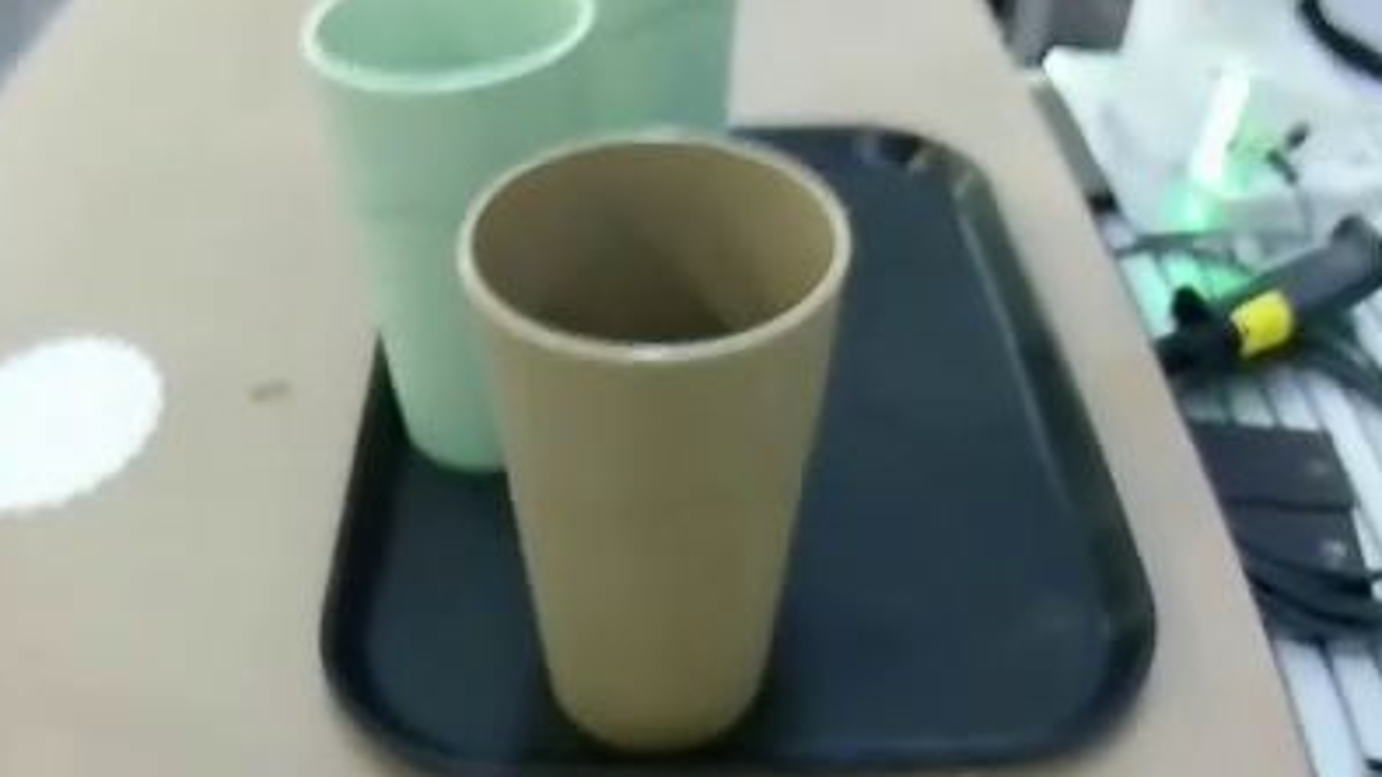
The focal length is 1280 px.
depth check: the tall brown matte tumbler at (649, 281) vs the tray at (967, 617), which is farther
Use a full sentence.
In terms of distance to the camera, between the tall brown matte tumbler at (649, 281) and the tray at (967, 617) the larger belongs to the tray.
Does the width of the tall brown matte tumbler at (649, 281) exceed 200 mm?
no
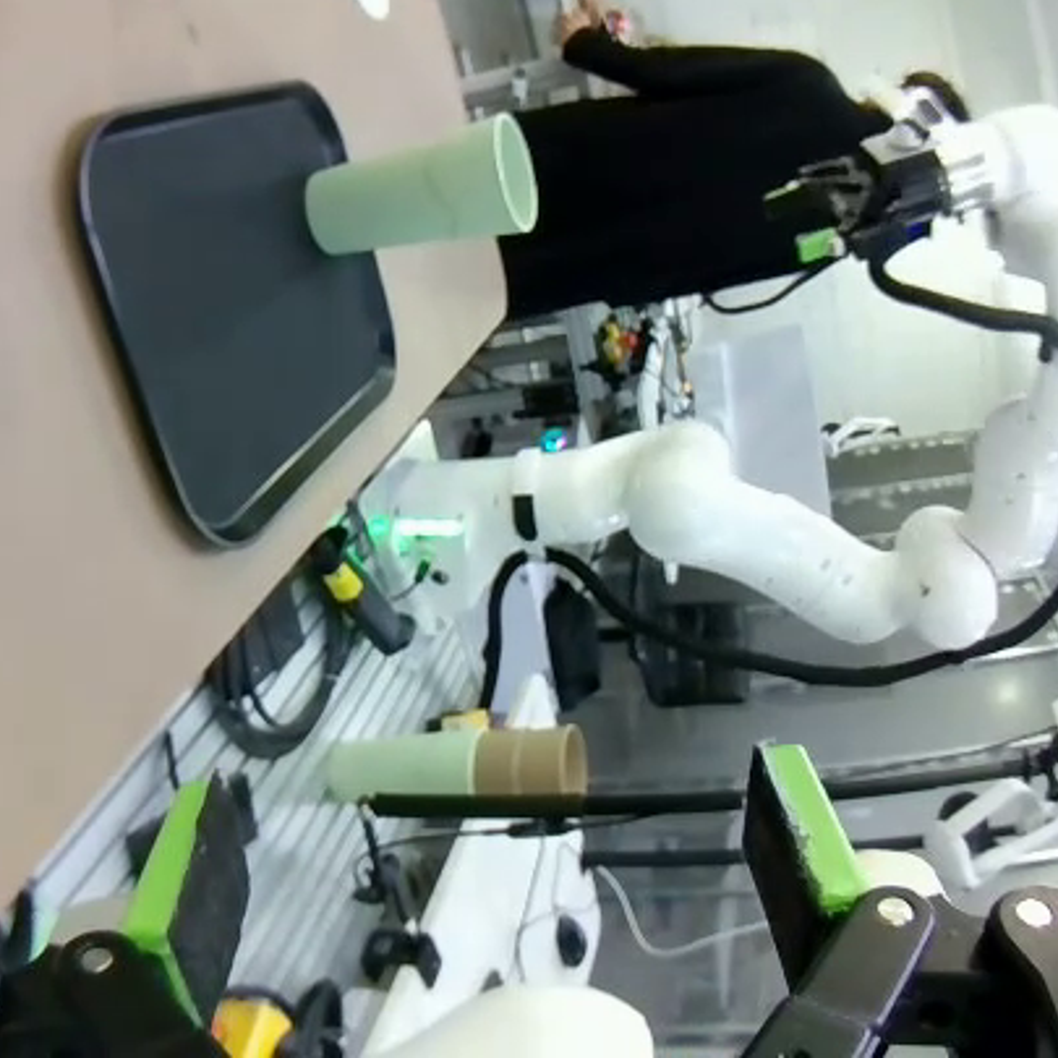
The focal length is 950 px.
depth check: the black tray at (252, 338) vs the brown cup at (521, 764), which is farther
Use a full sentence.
In terms of distance to the camera, between the black tray at (252, 338) and the brown cup at (521, 764) the larger belongs to the brown cup.
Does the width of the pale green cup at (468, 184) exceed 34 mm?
yes
